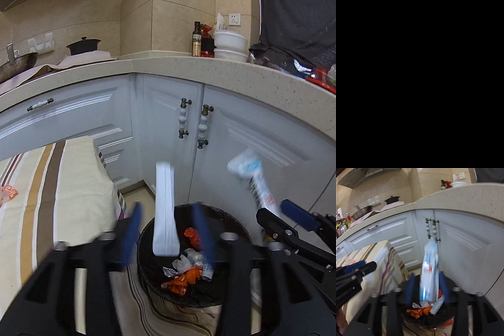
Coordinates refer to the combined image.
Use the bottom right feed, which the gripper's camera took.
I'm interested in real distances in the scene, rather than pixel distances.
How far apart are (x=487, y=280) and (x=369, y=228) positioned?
2.831 ft

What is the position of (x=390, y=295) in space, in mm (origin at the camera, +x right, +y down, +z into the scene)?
(-32, 46, 71)

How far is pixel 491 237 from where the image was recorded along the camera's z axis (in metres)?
0.11

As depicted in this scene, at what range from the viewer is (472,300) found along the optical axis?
5.8 centimetres

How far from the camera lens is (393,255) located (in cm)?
44.4

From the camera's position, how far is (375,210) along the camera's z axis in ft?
1.98

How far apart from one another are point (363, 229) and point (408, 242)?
492 millimetres

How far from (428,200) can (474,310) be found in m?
0.36

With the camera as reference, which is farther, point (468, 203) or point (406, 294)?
point (468, 203)

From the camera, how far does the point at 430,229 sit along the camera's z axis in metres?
0.42

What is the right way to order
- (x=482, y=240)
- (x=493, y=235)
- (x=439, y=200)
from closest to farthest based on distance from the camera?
(x=493, y=235) < (x=482, y=240) < (x=439, y=200)

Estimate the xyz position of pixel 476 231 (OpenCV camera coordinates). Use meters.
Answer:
(0.133, -0.050, 0.150)

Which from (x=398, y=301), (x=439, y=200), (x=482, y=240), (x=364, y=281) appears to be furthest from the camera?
(x=439, y=200)

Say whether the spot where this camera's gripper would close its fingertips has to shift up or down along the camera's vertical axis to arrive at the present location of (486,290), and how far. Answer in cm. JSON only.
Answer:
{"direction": "down", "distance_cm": 6.8}

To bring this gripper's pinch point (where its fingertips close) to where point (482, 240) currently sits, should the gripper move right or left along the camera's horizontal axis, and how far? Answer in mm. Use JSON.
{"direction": "right", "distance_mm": 131}

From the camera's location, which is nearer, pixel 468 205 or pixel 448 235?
pixel 468 205

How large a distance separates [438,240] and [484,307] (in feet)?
1.16

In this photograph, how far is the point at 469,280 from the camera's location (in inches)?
8.89

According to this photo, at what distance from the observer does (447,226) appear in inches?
10.77

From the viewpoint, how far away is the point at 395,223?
67.9cm

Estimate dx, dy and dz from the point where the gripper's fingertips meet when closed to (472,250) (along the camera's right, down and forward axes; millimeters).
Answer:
(133, -45, 60)

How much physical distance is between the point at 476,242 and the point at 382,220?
718 millimetres

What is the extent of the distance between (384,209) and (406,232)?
1.188ft

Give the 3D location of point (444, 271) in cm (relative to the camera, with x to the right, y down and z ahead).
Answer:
(14.5, 11.5, 45.0)

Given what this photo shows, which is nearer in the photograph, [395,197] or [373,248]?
[373,248]

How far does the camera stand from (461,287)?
0.30 metres

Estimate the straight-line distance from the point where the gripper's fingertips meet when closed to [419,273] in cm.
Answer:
86.0
